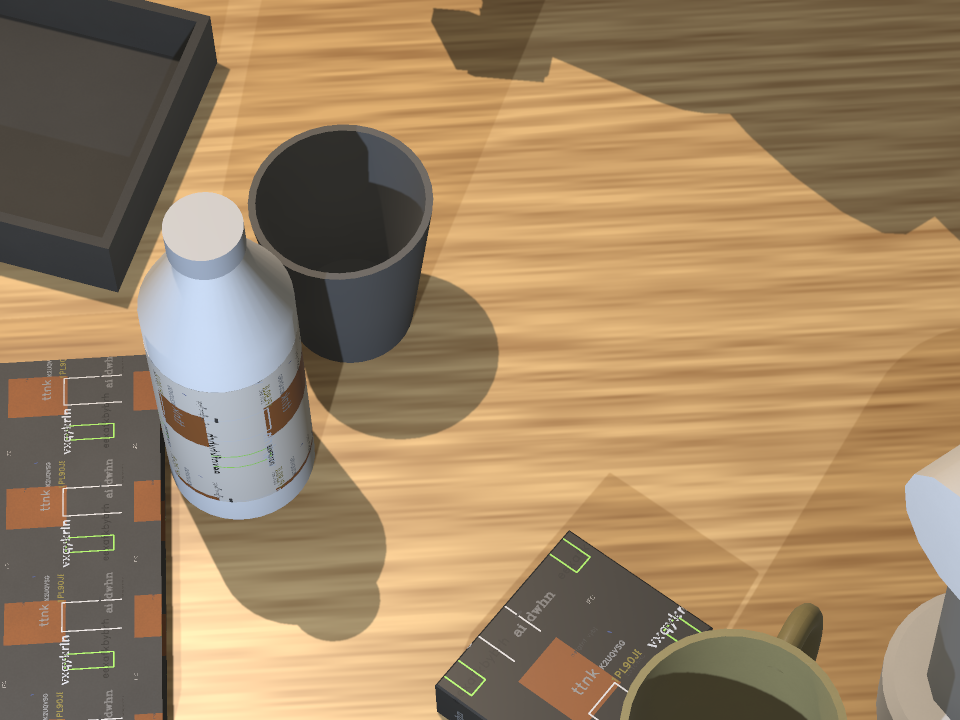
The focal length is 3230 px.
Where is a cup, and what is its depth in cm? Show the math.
Location: (346, 227)
Edges: (308, 130), (400, 339)
Size in the image = sqrt((400 - 308)**2 + (339 - 130)**2) = 228 px
Actual size ~ 9.9 cm
Depth = focal length * actual size / size in the image = 3230 * 9.9 / 228 = 140.2 cm
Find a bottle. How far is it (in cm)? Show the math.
Location: (226, 363)
Edges: (149, 370), (300, 340)
Size in the image = sqrt((300 - 149)**2 + (370 - 340)**2) = 154 px
Actual size ~ 5.9 cm
Depth = focal length * actual size / size in the image = 3230 * 5.9 / 154 = 123.7 cm
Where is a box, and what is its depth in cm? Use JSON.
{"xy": [564, 642], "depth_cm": 125.4}
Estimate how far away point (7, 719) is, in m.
1.250
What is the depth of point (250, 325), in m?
1.205
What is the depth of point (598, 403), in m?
1.338
